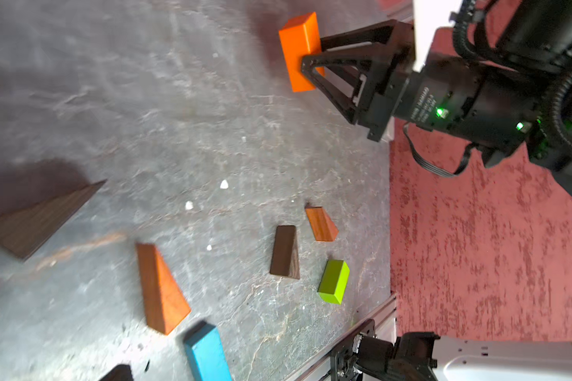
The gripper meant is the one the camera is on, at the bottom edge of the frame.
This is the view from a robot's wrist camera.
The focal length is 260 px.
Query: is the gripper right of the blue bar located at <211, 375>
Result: Yes.
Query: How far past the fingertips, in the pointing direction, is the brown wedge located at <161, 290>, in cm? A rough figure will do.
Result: 9
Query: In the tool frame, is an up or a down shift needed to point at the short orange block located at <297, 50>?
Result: up
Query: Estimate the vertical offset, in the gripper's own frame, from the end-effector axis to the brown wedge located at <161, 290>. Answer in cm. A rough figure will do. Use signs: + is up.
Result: -3
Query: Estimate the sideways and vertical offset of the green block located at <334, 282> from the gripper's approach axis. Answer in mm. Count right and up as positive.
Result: 117, -171
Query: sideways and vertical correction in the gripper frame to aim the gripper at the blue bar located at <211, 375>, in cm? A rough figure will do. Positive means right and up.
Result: -4, -13
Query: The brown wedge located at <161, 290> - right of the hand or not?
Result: No.
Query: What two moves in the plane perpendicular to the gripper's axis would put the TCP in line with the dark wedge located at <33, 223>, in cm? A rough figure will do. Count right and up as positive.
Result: -12, 3
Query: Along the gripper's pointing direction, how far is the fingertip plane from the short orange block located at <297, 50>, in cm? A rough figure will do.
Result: 25
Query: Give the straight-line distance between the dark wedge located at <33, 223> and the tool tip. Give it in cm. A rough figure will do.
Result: 13
